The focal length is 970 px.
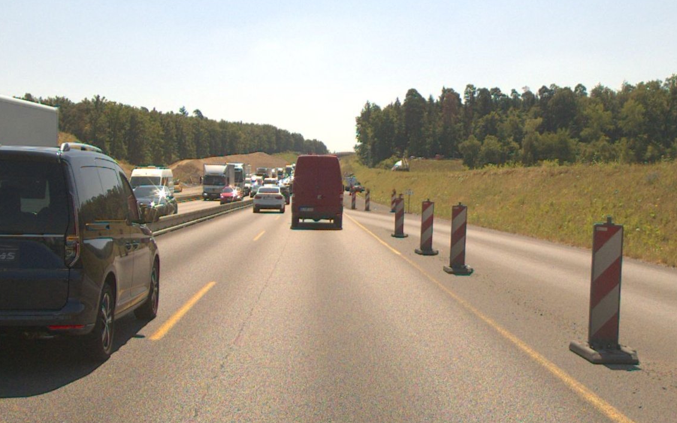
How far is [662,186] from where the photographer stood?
35660mm

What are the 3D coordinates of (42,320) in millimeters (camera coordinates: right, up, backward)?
(-2091, -736, -6838)

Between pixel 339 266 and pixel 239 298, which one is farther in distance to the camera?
pixel 339 266

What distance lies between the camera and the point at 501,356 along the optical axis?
8898 millimetres

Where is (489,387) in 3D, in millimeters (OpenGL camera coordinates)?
(1160, -1292, -7492)

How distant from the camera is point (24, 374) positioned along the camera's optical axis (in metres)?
7.77

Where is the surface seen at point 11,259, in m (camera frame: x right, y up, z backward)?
(-2.33, -0.33, -6.88)

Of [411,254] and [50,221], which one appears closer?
[50,221]

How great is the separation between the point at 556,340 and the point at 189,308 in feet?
15.2

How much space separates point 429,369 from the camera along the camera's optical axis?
26.7 feet

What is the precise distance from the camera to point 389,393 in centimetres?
719

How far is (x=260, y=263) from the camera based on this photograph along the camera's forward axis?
18.9 meters

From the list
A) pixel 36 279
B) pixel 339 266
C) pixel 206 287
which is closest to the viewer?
pixel 36 279

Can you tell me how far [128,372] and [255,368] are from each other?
3.46 feet

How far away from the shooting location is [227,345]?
9.36 meters

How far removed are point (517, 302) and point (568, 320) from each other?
197 centimetres

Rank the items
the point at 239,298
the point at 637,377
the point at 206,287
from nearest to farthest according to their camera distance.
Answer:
the point at 637,377, the point at 239,298, the point at 206,287

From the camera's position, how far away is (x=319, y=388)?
24.1ft

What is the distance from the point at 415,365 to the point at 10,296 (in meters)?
3.35

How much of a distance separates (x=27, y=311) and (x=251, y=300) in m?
6.13

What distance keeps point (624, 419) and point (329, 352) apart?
329 cm

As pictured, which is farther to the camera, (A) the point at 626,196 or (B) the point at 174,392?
(A) the point at 626,196

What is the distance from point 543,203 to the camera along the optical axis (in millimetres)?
47510
